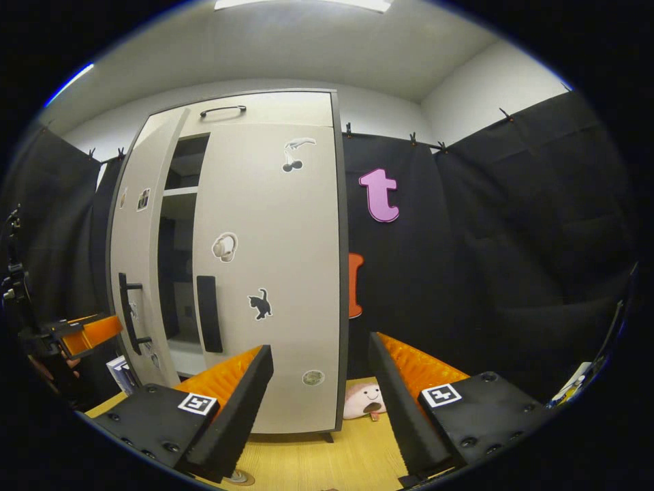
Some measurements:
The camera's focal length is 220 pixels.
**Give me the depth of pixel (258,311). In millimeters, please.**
332 millimeters.

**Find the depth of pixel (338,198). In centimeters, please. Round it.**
38 centimeters.

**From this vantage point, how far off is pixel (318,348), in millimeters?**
348 millimeters.

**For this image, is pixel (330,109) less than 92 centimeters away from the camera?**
Yes.

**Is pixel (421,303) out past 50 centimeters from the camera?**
Yes.

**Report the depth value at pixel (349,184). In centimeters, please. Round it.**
93 centimeters.

